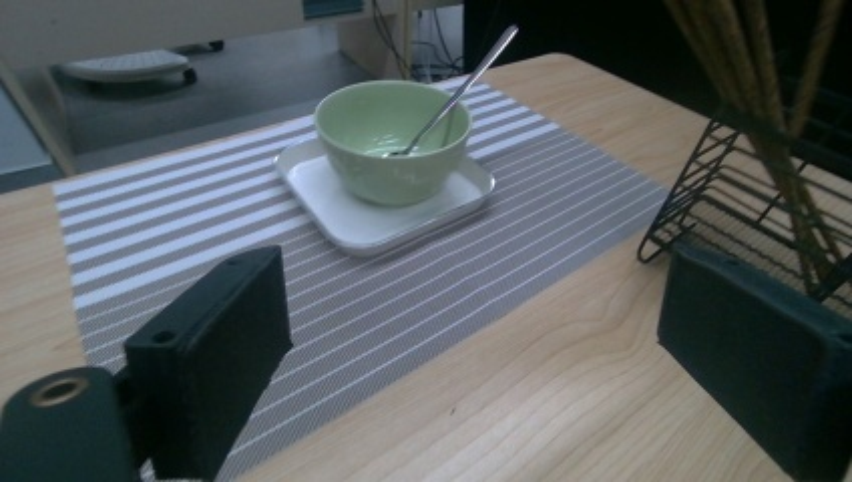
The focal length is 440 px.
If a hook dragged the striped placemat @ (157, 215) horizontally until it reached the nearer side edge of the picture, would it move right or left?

left

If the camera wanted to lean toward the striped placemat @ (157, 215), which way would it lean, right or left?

left

